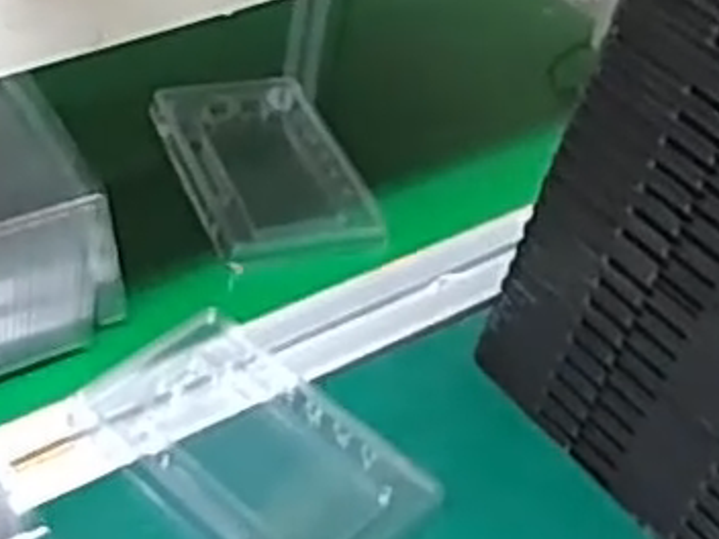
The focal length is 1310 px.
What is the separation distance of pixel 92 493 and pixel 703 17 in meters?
0.281

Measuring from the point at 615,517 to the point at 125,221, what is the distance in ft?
1.605

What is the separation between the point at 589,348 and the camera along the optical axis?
546mm

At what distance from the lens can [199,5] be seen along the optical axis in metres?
0.450

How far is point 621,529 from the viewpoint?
1.801 ft

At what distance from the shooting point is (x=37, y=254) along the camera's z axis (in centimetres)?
51.7

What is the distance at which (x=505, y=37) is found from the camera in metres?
0.997

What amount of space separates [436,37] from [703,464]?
0.545 meters

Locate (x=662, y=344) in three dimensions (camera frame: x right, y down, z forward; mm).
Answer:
(112, 27, 516)

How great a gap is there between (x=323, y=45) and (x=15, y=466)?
1.841 ft

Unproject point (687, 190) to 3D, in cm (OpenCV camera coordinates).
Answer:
(11.5, -2.9, 48.6)

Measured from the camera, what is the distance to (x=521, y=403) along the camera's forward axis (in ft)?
1.936

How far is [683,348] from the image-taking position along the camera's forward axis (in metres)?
0.510

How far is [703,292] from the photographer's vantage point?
0.495 meters

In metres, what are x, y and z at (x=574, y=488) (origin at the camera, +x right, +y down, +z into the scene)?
(0.086, 0.088, 0.560)

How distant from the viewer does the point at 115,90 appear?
0.929 metres
